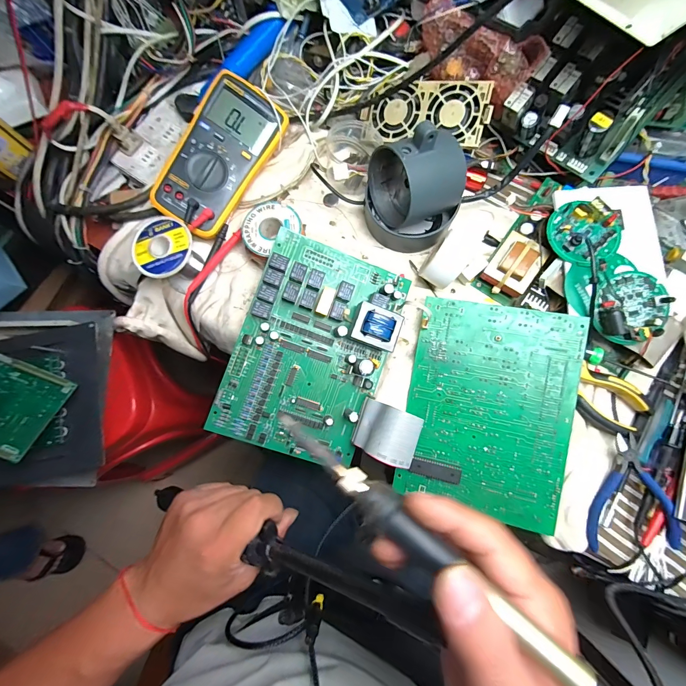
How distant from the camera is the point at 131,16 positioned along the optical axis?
436mm

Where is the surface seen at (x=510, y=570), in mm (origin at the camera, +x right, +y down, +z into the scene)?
(80, 109, 159)

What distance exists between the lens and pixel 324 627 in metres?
0.319

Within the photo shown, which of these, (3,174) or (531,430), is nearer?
(531,430)

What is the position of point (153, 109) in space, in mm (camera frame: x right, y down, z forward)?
(-248, -305, 434)

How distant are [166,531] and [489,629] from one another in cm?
24.3

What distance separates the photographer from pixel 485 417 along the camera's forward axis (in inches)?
13.65

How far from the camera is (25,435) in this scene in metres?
0.455

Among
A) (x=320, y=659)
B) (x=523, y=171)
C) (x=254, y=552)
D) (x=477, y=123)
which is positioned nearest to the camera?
(x=254, y=552)

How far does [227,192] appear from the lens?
386 mm

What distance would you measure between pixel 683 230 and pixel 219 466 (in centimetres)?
114.0

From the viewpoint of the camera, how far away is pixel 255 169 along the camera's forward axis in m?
0.397

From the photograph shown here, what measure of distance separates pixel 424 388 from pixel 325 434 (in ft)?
0.392

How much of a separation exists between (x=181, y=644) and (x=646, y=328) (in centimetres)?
59.3

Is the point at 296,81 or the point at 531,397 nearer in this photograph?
the point at 531,397

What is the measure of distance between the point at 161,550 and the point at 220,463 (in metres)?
0.842

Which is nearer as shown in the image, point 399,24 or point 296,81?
point 399,24

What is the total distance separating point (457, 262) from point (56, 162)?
500 millimetres

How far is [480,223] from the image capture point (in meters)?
0.401

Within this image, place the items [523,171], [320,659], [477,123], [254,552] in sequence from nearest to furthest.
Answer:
[254,552] < [320,659] < [477,123] < [523,171]

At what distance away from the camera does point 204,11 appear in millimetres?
427

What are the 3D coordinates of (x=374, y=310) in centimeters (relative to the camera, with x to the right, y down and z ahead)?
(3.3, -3.3, 34.3)

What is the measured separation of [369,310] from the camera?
0.343 meters
